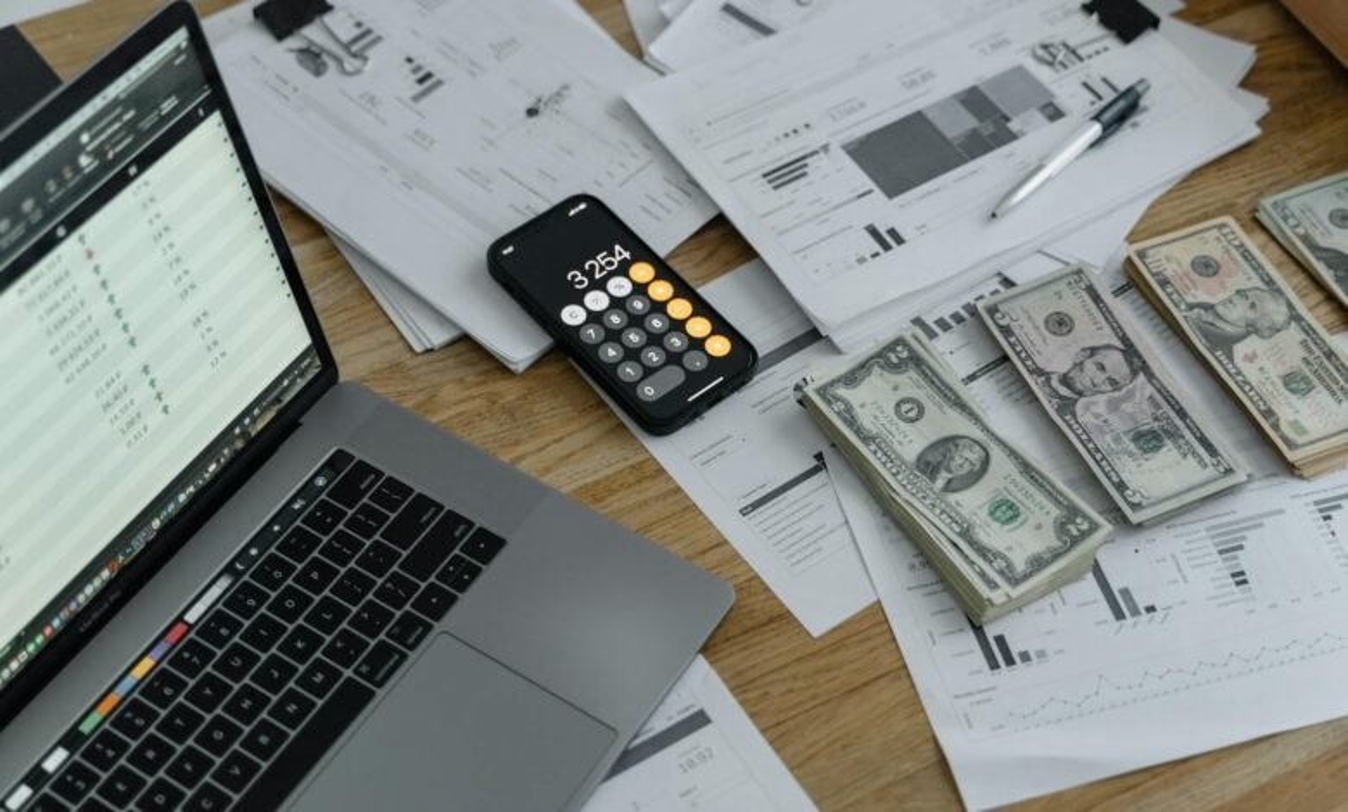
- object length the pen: 11.6 cm
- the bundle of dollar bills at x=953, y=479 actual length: 15.7 cm
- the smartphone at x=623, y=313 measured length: 13.9 cm
